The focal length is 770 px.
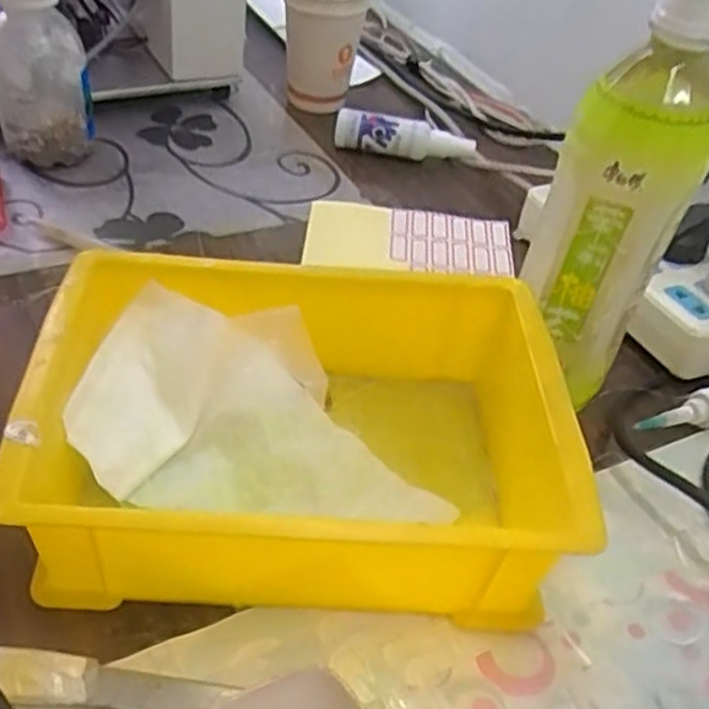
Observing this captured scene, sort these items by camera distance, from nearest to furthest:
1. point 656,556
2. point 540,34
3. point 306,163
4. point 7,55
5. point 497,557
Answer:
1. point 497,557
2. point 656,556
3. point 7,55
4. point 306,163
5. point 540,34

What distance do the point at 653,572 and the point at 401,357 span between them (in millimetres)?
173

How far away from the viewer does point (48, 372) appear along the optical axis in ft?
1.12

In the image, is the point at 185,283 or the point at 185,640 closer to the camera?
the point at 185,640

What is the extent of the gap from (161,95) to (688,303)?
0.46 m

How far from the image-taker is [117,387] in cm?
37.9

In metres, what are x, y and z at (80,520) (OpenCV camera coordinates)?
(-0.103, 0.062, 0.277)

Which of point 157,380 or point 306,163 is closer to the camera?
point 157,380

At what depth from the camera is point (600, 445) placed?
0.47 metres

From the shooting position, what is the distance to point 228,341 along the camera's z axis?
0.41 metres

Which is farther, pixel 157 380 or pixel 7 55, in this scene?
pixel 7 55

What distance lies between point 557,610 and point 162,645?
0.600ft

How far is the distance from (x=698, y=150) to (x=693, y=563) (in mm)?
193

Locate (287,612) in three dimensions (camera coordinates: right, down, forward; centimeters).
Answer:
(-3.0, 11.7, 33.8)

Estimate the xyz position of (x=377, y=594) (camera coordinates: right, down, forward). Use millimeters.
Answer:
(10, 107, 337)

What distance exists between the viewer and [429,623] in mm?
344

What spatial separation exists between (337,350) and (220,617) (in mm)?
171

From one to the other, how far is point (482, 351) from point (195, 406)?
0.524 ft

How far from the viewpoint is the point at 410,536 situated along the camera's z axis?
29.4 centimetres

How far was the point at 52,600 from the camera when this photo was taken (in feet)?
1.06

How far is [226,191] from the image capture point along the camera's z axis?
0.60 m

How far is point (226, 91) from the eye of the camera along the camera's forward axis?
0.71 metres

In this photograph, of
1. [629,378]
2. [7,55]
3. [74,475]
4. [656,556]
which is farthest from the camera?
[7,55]
